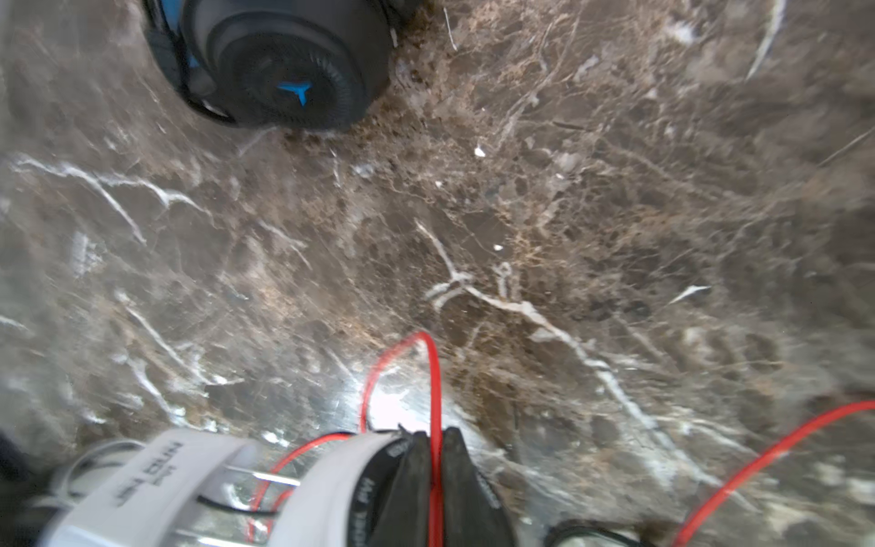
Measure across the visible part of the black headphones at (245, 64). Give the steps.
Physical span ≈ 12.5 cm
Endpoints: (158, 64), (388, 64)
Span in the image = 388 - 158 = 230 px
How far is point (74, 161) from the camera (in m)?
0.309
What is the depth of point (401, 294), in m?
0.208
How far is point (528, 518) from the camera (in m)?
0.185
